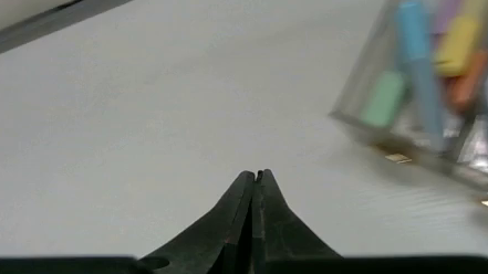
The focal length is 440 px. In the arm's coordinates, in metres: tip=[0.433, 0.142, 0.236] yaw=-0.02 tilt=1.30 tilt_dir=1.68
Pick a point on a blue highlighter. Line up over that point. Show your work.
Blue highlighter: pixel (416, 41)
Where the gripper would land: (386, 245)
Gap right in the picture ≈ 0.046 m
Gap up in the picture ≈ 0.134 m
Picture right, in the arm's axes = (cos(yaw), sin(yaw)) = (cos(-0.02), sin(-0.02)) = (1.000, -0.020)
Picture up, in the arm's axes = (-sin(yaw), cos(yaw)) = (0.020, 1.000)
Move = gap right × picture right + gap up × picture up = 0.046 × (1.000, -0.020) + 0.134 × (0.020, 1.000) = (0.049, 0.133) m
Target = tip + move = (0.433, 0.142) + (0.049, 0.133) = (0.482, 0.275) m
Distance to move = √(0.049² + 0.133²) = 0.142 m
Lined up before the move (within 0.02 m)? 0.142 ≥ 0.02, so no
